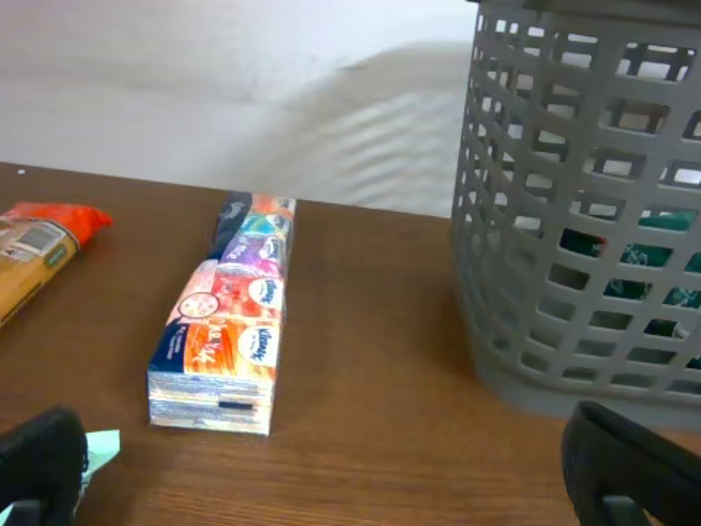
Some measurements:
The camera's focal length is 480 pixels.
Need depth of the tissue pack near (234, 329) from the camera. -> 298 mm.
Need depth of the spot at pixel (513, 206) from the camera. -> 284 mm.
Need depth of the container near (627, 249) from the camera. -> 258 mm.
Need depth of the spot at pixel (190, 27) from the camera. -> 523 mm.
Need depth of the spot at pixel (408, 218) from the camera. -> 611 mm.
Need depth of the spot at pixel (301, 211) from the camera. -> 592 mm.
